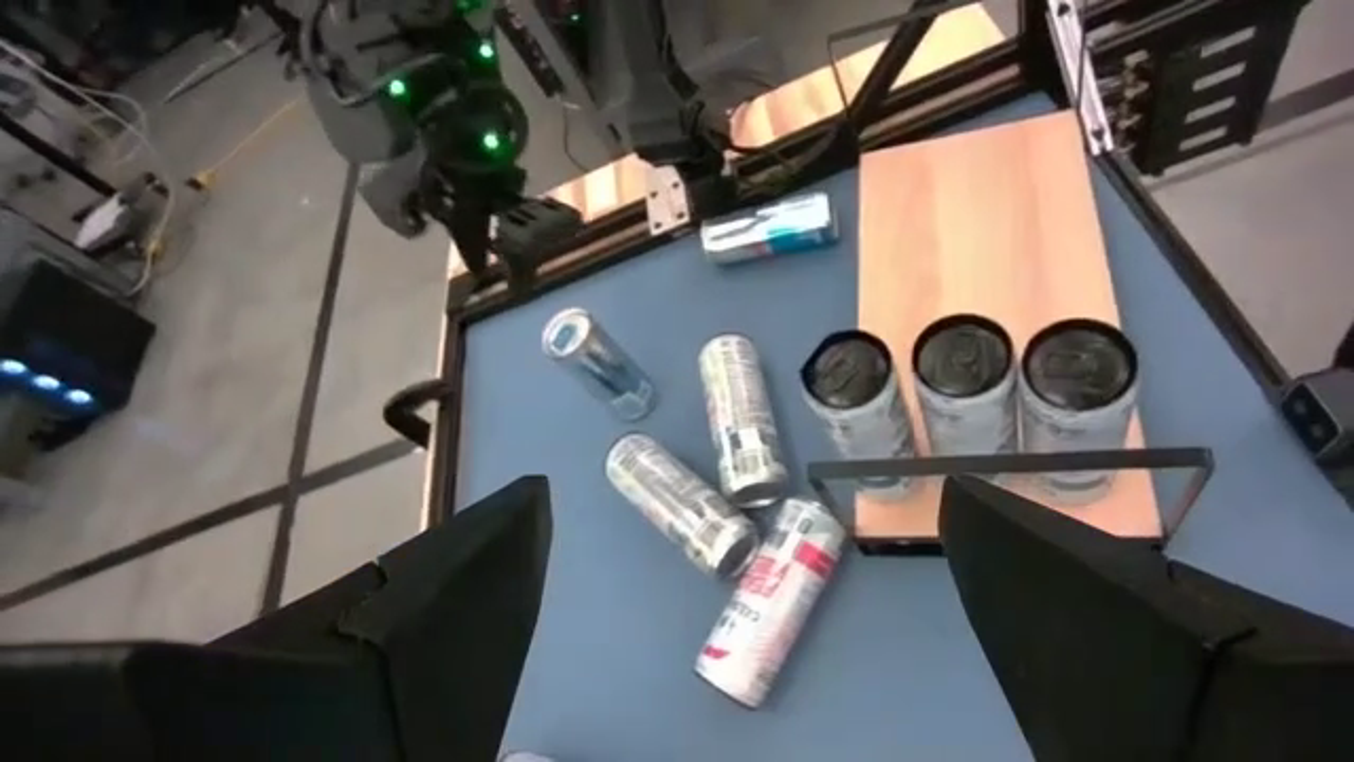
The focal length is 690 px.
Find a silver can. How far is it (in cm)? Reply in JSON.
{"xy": [754, 475], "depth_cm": 56.6}
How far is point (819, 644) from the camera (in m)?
0.530
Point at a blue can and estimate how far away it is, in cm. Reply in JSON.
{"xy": [580, 348], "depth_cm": 60.3}
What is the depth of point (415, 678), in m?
0.065
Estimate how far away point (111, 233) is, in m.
3.235
